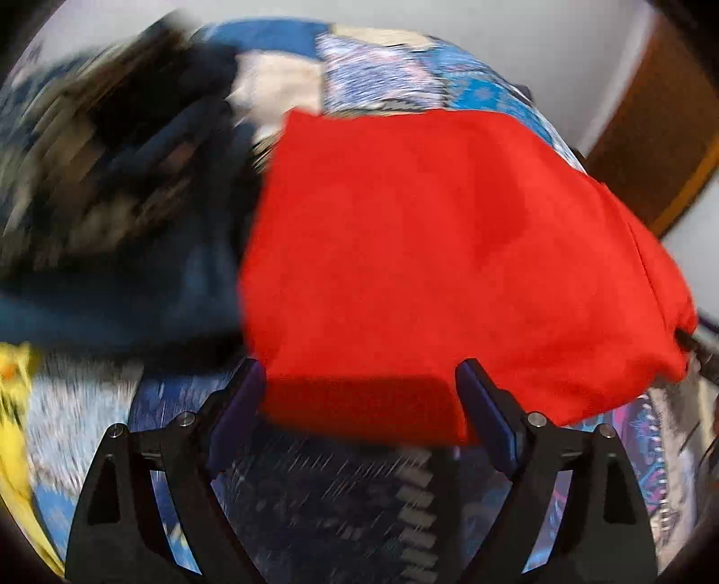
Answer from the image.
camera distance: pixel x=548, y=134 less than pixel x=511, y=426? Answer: No
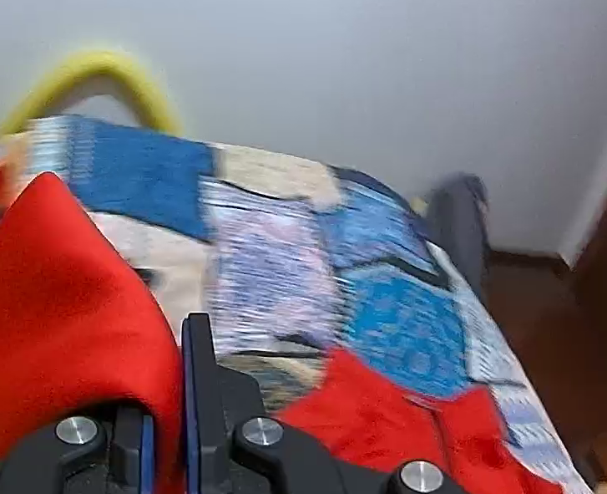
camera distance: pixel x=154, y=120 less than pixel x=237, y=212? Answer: No
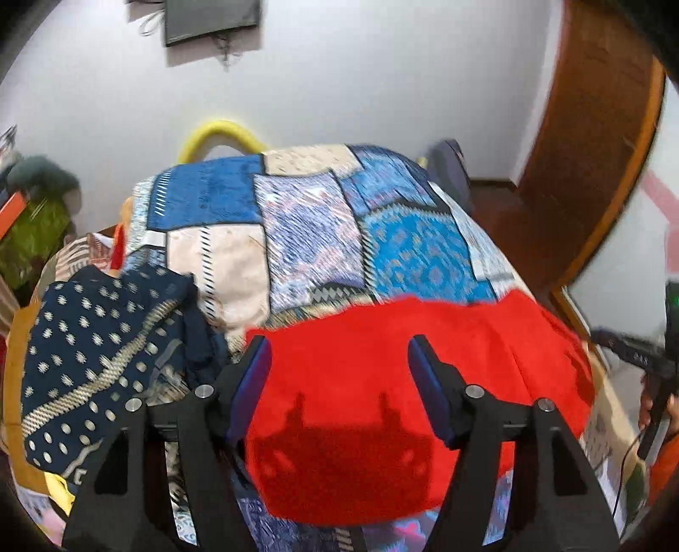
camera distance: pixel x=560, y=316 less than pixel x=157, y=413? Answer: No
